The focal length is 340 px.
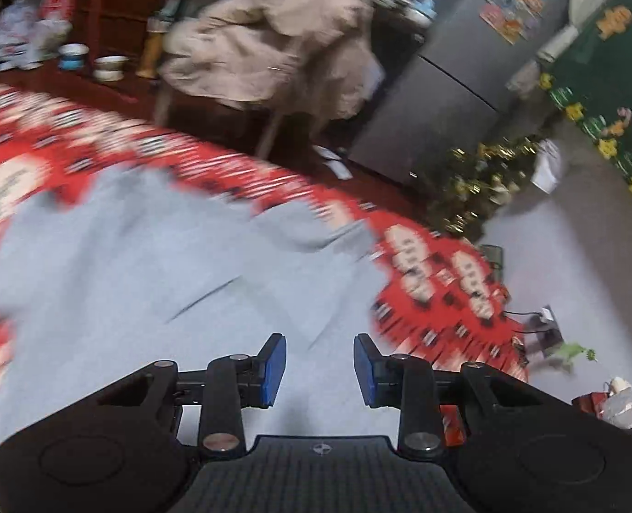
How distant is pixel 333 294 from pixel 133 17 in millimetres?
1569

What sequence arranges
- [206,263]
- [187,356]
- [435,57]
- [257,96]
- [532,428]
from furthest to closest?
[435,57]
[257,96]
[206,263]
[187,356]
[532,428]

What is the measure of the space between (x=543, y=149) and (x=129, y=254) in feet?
4.38

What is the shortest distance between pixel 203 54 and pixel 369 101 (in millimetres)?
895

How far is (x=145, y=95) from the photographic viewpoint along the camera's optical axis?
49.24 inches

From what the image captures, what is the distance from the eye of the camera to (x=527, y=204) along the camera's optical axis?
120.6 centimetres

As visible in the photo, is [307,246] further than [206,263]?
Yes

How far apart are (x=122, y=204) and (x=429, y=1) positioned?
143.4cm

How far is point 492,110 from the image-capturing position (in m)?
1.30

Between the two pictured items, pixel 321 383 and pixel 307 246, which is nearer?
pixel 321 383

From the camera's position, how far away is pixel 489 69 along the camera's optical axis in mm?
1159

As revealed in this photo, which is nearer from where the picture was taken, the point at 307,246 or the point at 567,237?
the point at 307,246

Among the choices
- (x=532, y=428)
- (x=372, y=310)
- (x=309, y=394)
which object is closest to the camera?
(x=532, y=428)

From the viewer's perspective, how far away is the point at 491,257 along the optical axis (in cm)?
117.1

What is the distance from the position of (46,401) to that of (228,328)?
0.16 metres

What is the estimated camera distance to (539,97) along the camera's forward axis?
104.5 centimetres

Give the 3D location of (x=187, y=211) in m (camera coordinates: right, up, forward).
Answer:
(-0.126, 0.045, 0.315)

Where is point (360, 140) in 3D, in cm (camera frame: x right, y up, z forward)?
(20.3, 53.1, 149.2)

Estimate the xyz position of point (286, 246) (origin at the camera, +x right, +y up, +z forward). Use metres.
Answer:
(-0.031, 0.010, 0.354)

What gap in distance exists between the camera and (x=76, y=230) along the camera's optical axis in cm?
25.0

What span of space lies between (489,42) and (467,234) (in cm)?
85.6

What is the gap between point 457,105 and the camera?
131.4 cm

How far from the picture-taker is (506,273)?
1.24 meters
